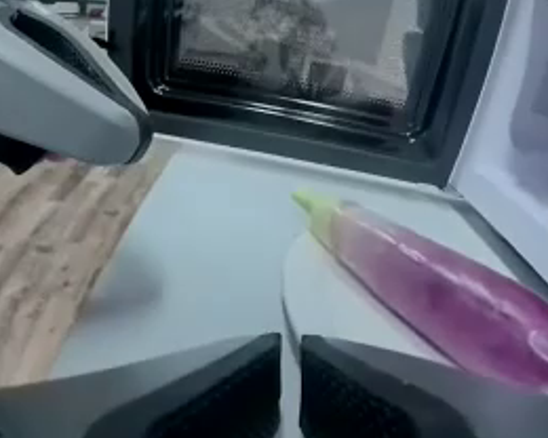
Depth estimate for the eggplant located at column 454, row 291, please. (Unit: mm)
I'd say 132 mm.
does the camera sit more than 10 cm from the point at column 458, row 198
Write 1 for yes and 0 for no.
1
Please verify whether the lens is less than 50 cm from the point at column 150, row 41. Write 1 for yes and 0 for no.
1
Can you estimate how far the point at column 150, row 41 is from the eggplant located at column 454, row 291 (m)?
My estimate is 0.304 m.
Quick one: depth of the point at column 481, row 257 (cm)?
It's roughly 22.6 cm from the lens.
